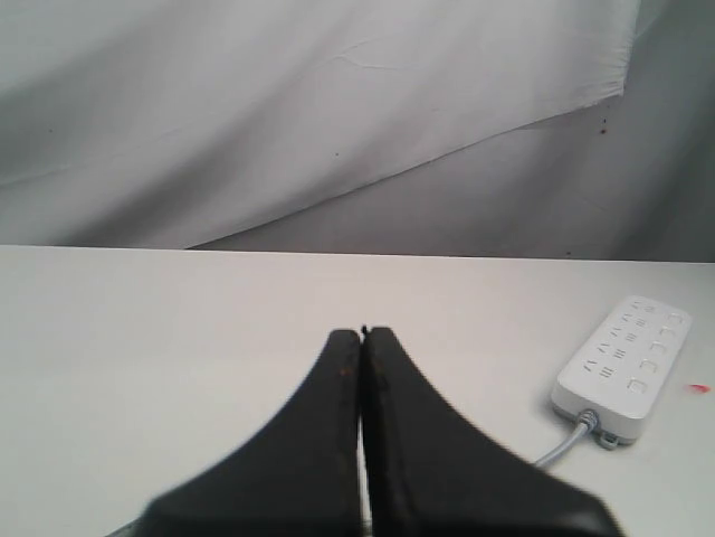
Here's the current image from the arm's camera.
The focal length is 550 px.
**Question:** In this picture, how far from the camera is the spot at pixel (x=306, y=104)?
(A) 1021 millimeters
(B) 473 millimeters
(C) 219 millimeters
(D) 2204 millimeters
**Answer:** A

**Question:** In this picture, how far from the camera is the spot at pixel (x=327, y=132)?
(A) 1050 millimeters
(B) 544 millimeters
**Answer:** A

**Question:** In this picture, how far from the camera is the spot at pixel (x=137, y=459)?
(A) 609 millimeters
(B) 405 millimeters
**Answer:** B

**Question:** In this picture, how far from the camera is the spot at pixel (x=97, y=186)?
(A) 547 millimeters
(B) 996 millimeters
**Answer:** B

